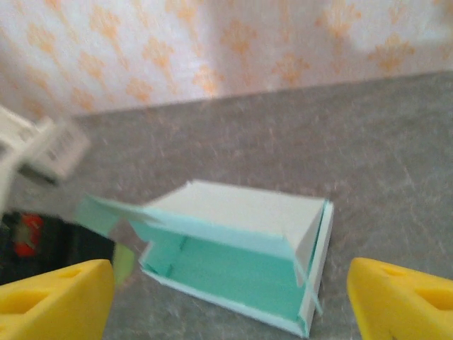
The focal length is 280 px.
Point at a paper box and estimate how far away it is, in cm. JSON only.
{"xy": [267, 279], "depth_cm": 25.1}
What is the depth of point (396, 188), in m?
0.286
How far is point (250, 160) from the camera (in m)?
0.369
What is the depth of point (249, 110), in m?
0.452
